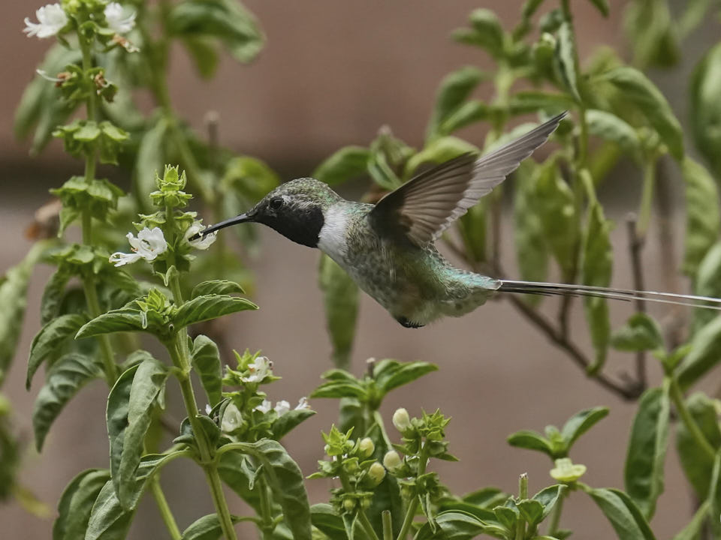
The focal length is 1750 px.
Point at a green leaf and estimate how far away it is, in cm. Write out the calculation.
Pixel: (598, 277)
Opposite edges: (596, 201), (598, 368)
Size in pixels = √((598 − 596)² + (368 − 201)²) = 167 px
Actual size ≈ 3.8 cm
Distance from the camera = focal length × actual size / size in pixels = 1750 × 3.8 / 167 = 39.8 cm
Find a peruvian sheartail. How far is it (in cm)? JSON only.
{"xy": [419, 223], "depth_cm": 32.5}
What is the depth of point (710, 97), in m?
0.473
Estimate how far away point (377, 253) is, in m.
0.331
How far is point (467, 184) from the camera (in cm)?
31.2
